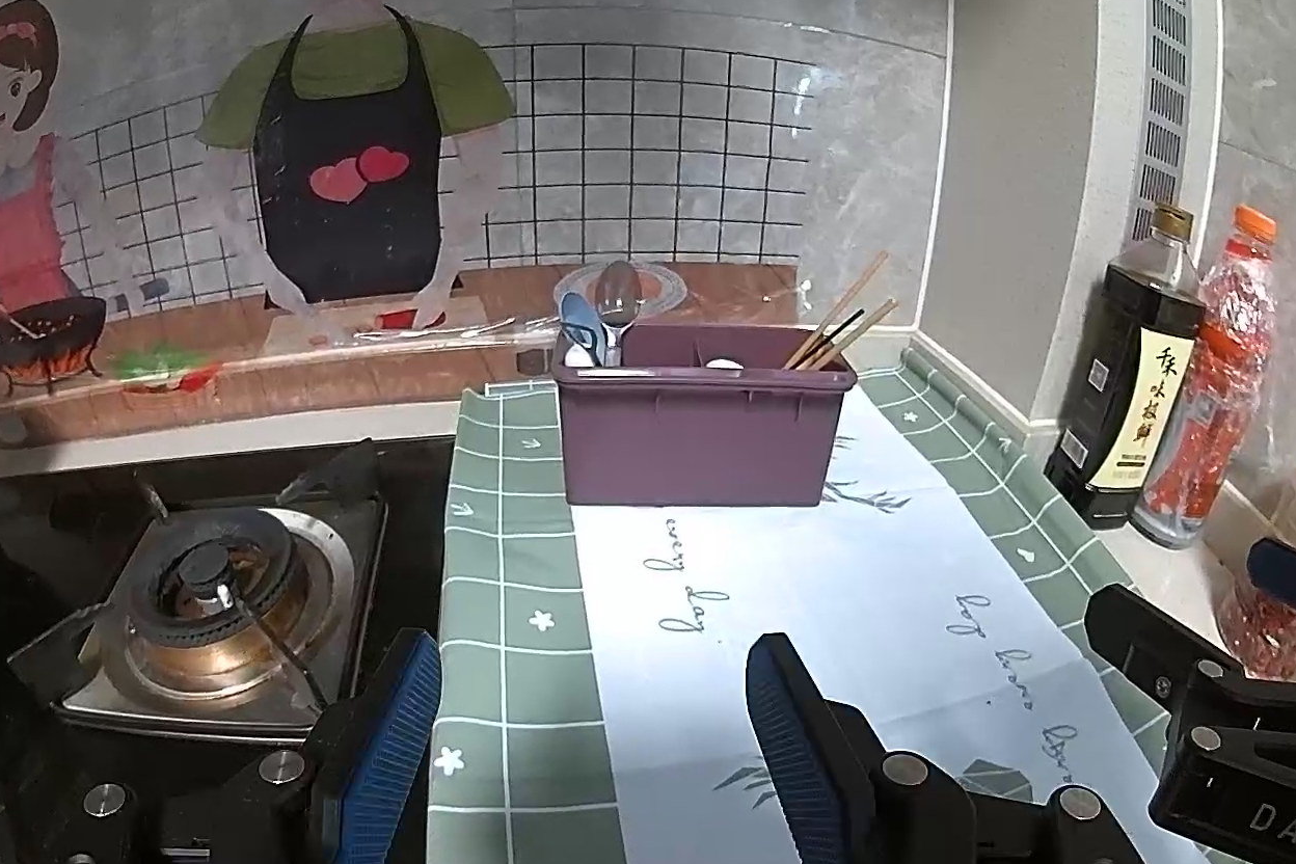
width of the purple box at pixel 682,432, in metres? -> I'd put it at 0.182 m.
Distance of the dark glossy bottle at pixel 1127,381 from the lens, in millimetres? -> Approximately 340 mm.
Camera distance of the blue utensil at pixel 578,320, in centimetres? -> 42.6 cm or so.
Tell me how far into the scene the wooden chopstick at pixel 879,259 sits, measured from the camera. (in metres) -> Roughly 0.553 m from the viewpoint.
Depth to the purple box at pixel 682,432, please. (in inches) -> Its depth is about 16.0 in.
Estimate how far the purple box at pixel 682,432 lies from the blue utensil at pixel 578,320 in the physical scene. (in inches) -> The distance is about 4.1 in.
